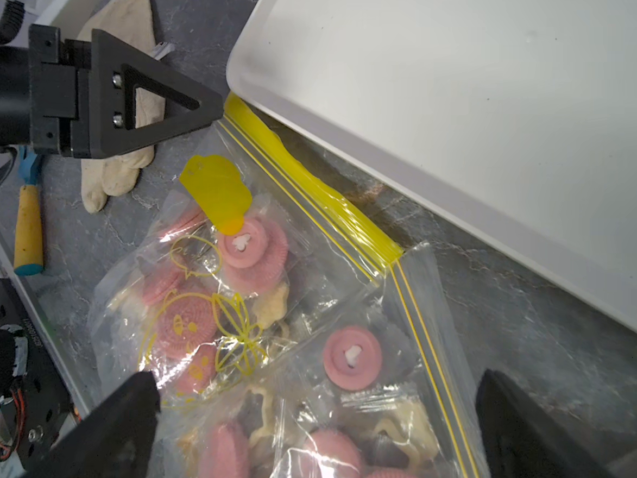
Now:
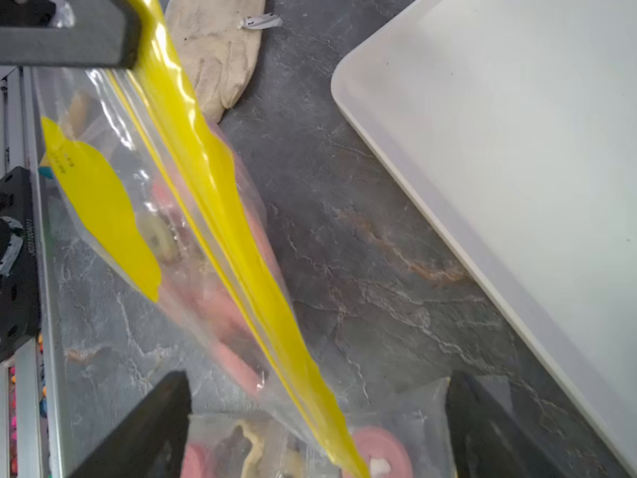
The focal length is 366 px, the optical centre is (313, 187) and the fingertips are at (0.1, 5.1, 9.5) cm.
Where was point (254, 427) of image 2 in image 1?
[260, 382]
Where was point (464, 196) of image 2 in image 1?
[364, 125]
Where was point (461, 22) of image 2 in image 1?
out of view
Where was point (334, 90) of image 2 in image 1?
[233, 85]
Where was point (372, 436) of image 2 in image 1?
[341, 335]
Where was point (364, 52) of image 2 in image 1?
[247, 41]
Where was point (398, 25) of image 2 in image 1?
[265, 6]
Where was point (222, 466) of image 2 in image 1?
[247, 424]
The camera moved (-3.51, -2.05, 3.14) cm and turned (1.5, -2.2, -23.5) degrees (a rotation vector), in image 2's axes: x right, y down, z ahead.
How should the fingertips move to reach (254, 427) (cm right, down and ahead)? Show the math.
In image 1: (260, 382)
Lens distortion: small
With the camera's turn undone = (260, 382) rotated by (-1.5, 2.2, 23.5) degrees = (198, 358)
Parallax in y = 358 - 427 = -69 px
Pixels from centre = 358 - 187 = 171 px
Depth = (focal length * move down - pixels from centre * move ahead) / parallax = (366 * (-2.05) - 171 * 3.14) / (-69) = (-750.3 - 536.94) / (-69) = -1287.24 / (-69) = 18.7 cm
Right of the camera ≈ -3.0 cm
Down from the camera ≈ 11.5 cm
From the fingertips = (right, down, depth) - fingertips = (-3.0, 11.5, 18.7) - (0.1, 5.1, 9.5) = (-3.1, 6.4, 9.2) cm
Is that point where the fingertips would close? no
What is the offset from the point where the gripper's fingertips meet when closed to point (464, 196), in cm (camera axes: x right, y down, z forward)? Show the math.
In image 1: (364, 125)
Lens distortion: small
With the camera's turn undone = (364, 125) rotated by (-1.5, 2.2, 23.5) degrees = (397, 163)
Parallax in x = 397 - 464 = -67 px
Pixels from centre = 397 - 313 = 84 px
Depth = (focal length * move right - pixels from centre * move ahead) / parallax = (366 * (-3.51) - 84 * 3.14) / (-67) = (-1284.66 - 263.76) / (-67) = -1548.42 / (-67) = 23.1 cm
Right of the camera = (x - centre x) * depth / focal length = (464 - 313) * 23.1 / 366 = 9.5 cm
Down from the camera = (y - centre y) * depth / focal length = (196 - 187) * 23.1 / 366 = 0.6 cm
From the fingertips = (right, down, depth) - fingertips = (9.5, 0.6, 23.1) - (0.1, 5.1, 9.5) = (9.4, -4.5, 13.6) cm
Is that point where the fingertips would close? no
